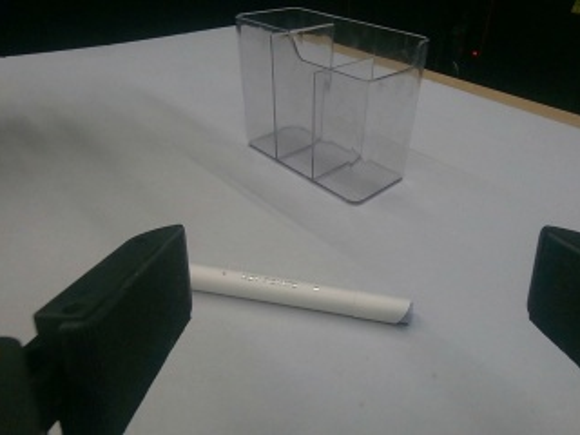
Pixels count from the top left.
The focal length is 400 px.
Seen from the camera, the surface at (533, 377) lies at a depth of 16.5 centimetres.
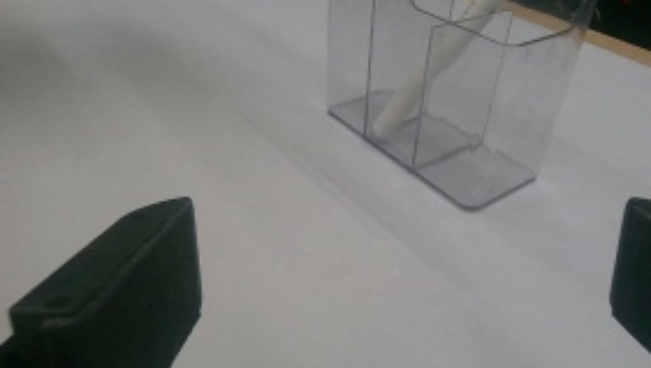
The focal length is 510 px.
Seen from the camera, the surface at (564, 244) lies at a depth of 23.0 centimetres.
